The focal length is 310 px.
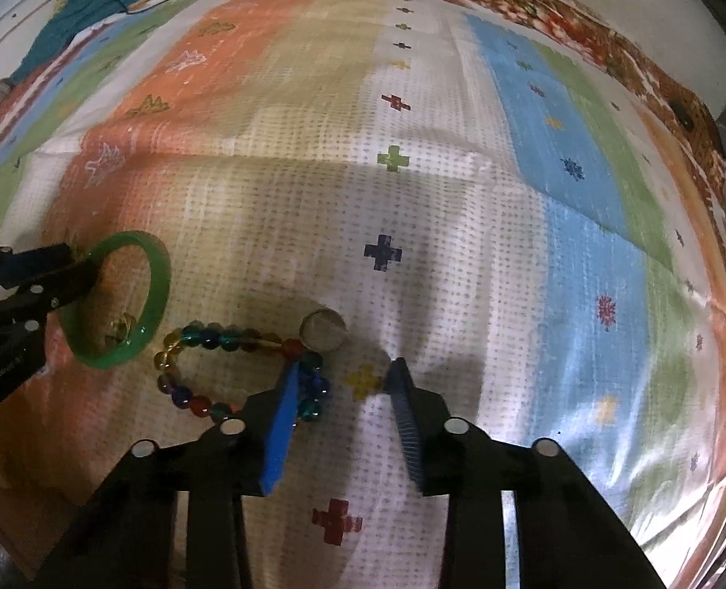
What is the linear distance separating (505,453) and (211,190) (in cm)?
16.5

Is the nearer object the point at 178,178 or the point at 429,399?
the point at 429,399

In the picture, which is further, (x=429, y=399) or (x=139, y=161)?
(x=139, y=161)

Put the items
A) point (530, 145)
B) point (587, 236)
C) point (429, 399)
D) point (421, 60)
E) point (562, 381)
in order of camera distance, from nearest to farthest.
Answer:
point (429, 399)
point (562, 381)
point (587, 236)
point (530, 145)
point (421, 60)

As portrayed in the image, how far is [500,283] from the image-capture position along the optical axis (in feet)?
0.440

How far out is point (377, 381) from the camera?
11.7cm

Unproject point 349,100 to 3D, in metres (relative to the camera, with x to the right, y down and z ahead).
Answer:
(-0.008, -0.124, 0.167)

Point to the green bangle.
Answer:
[156, 280]

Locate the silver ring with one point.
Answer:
(323, 330)

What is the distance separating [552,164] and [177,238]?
0.242 meters

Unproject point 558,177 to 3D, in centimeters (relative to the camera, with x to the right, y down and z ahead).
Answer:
(13.8, -8.2, 17.2)

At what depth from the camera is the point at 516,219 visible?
14.3 centimetres

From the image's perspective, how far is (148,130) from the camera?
0.147 m

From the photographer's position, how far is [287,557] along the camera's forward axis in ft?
0.284

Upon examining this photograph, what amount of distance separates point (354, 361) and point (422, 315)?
0.034 meters

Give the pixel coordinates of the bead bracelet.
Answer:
(191, 337)

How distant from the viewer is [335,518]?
9.5 cm

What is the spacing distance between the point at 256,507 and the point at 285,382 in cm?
5.9

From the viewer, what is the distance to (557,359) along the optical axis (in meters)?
0.127

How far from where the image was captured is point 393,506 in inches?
3.86
